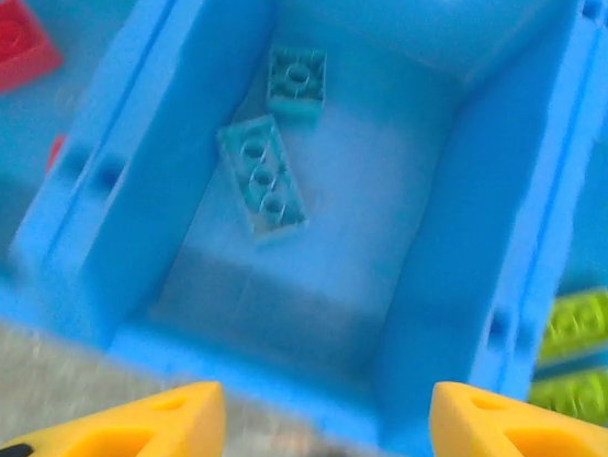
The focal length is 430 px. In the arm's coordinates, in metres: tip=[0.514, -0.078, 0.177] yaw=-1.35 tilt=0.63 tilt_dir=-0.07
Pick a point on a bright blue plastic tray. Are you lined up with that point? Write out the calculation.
Bright blue plastic tray: at (442, 165)
Spot straight below the gripper: (275, 343)
Error right in the picture ~ 0.100 m
Error up in the picture ~ 0.104 m
Picture right, in the arm's axes = (cos(yaw), sin(yaw)) = (cos(-1.35), sin(-1.35)) = (0.219, -0.976)
Picture up, in the arm's axes = (-sin(yaw), cos(yaw)) = (0.976, 0.219)
Move = error right * picture right + error up * picture up = 0.100 * (0.219, -0.976) + 0.104 * (0.976, 0.219) = (0.123, -0.075) m
New position = tip + move = (0.514, -0.078) + (0.123, -0.075) = (0.637, -0.153) m
Length of the move = sqrt(0.123**2 + (-0.075)**2) = 0.144 m
Lined up (within 0.02 m)? 0.144 >= 0.02, so no
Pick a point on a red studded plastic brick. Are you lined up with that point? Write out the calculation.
Red studded plastic brick: at (15, 52)
Spot straight below the gripper: (275, 343)
Error right in the picture ~ -0.136 m
Error up in the picture ~ 0.152 m
Picture right, in the arm's axes = (cos(yaw), sin(yaw)) = (cos(-1.35), sin(-1.35)) = (0.219, -0.976)
Picture up, in the arm's axes = (-sin(yaw), cos(yaw)) = (0.976, 0.219)
Move = error right * picture right + error up * picture up = -0.136 * (0.219, -0.976) + 0.152 * (0.976, 0.219) = (0.119, 0.166) m
New position = tip + move = (0.514, -0.078) + (0.119, 0.166) = (0.633, 0.088) m
Length of the move = sqrt(0.119**2 + 0.166**2) = 0.204 m
Lined up (within 0.02 m)? 0.204 >= 0.02, so no
